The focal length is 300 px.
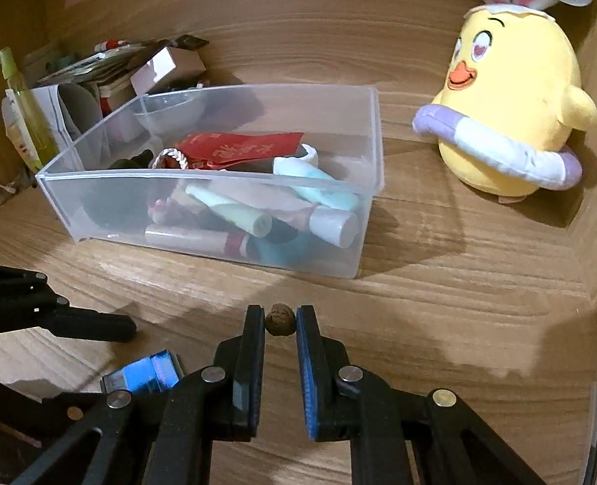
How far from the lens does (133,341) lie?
0.161 meters

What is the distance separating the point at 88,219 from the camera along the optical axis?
8.13 inches

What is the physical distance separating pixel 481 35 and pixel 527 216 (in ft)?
0.529

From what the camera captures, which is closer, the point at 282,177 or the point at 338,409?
the point at 338,409

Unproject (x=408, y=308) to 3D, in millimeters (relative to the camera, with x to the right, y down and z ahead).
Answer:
(66, 39, 171)

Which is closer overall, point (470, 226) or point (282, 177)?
point (282, 177)

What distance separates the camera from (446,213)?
0.229 metres

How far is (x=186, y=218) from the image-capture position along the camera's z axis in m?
0.180

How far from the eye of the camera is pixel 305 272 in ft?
0.637

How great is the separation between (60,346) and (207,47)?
0.378 meters

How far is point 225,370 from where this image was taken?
8.0cm

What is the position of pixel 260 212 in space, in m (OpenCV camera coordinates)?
(-0.020, -0.016, 0.163)

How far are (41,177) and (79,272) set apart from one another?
3.40 inches

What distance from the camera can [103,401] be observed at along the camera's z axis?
2.32 inches

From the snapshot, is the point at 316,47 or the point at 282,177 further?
the point at 316,47

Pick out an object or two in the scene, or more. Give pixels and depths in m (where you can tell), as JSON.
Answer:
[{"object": "small round brown nut", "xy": [281, 319], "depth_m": 0.121}, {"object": "tabletop", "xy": [454, 308], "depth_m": 0.168}, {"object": "clear plastic bin", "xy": [203, 190]}, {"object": "yellow chick", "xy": [514, 111], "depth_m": 0.159}]

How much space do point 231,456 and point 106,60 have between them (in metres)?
0.396

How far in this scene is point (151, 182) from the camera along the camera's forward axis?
16.1 centimetres
